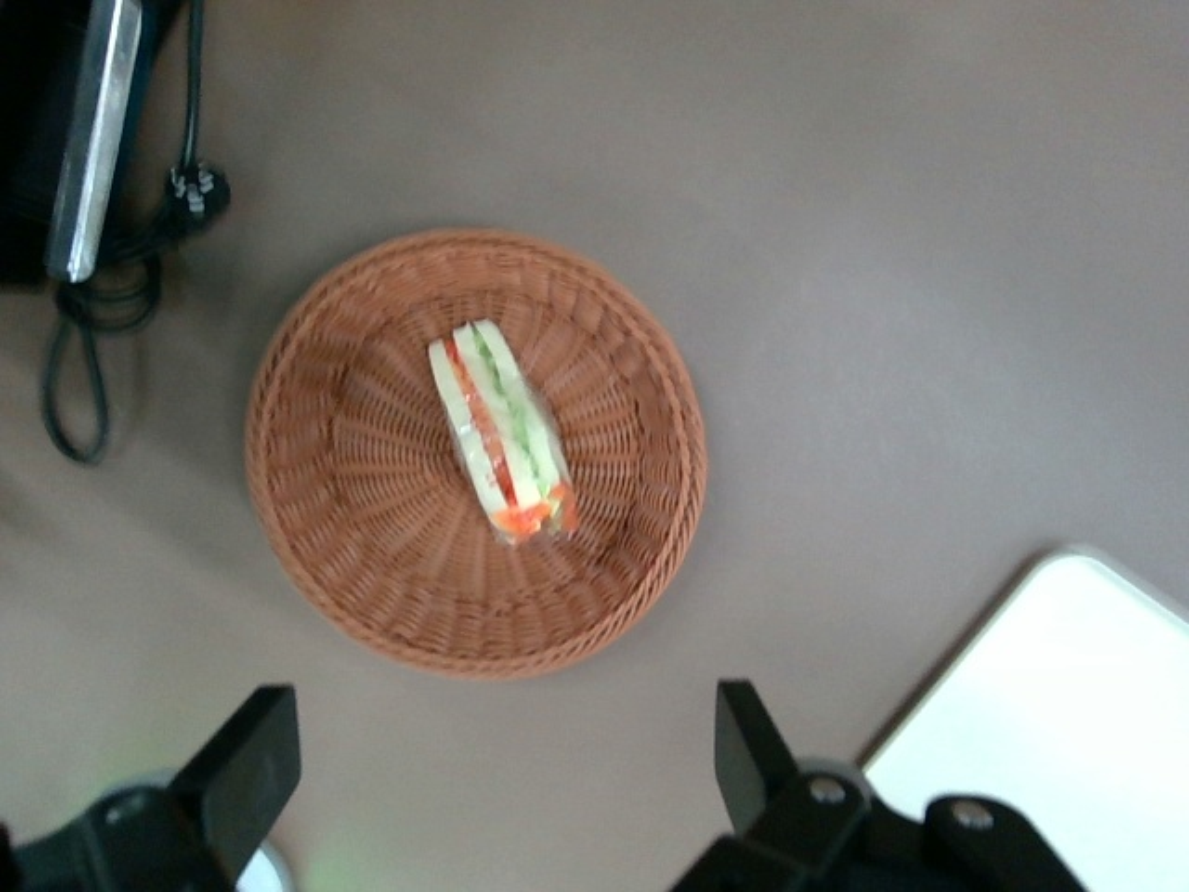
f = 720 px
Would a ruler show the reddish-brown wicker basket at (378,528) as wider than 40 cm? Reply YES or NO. NO
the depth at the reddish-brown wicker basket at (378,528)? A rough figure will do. Around 0.52 m.
